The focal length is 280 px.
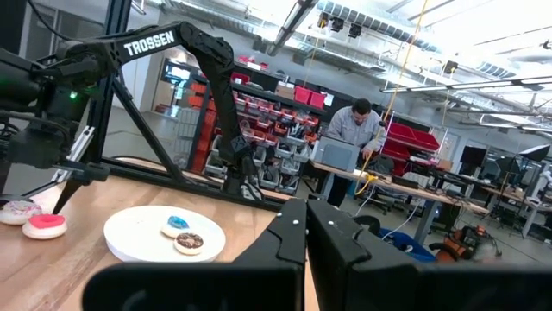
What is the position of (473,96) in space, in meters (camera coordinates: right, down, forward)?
(3.289, -1.006, 4.613)

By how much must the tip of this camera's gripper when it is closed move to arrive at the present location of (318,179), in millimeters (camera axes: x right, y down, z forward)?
(367, 187, 2429)

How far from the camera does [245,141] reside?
73.4cm

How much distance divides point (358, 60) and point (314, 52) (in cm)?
74.3

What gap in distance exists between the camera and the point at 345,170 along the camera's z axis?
227.1 centimetres

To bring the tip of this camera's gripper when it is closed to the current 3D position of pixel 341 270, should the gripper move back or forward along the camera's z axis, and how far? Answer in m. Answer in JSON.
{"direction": "back", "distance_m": 0.045}

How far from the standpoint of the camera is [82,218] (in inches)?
18.44

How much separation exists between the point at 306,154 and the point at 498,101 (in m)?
4.058

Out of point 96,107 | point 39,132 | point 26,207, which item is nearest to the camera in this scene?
point 39,132

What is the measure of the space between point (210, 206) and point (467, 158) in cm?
400.0

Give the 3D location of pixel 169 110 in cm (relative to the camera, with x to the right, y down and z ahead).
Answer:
(-175.4, -75.5, 452.5)

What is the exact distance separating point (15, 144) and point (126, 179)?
1.061 ft

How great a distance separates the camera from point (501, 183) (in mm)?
4136

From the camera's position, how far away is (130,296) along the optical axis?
36 mm

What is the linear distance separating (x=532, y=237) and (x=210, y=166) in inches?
181.05

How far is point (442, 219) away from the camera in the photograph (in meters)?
3.379

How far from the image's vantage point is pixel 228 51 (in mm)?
605

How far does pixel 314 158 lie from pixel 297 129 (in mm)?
279

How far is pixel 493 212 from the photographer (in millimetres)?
4121

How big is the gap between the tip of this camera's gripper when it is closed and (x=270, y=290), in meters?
0.074

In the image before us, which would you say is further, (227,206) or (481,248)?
(481,248)

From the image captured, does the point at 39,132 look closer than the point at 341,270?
No

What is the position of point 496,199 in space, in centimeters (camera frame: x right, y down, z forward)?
(327.7, 64.8, 412.3)

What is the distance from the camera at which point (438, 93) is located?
4.749m

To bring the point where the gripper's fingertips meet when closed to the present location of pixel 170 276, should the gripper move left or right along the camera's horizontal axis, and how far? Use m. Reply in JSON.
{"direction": "left", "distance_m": 0.024}

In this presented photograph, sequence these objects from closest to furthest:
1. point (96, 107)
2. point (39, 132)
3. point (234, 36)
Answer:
1. point (39, 132)
2. point (96, 107)
3. point (234, 36)

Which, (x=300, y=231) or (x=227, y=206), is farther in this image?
(x=227, y=206)
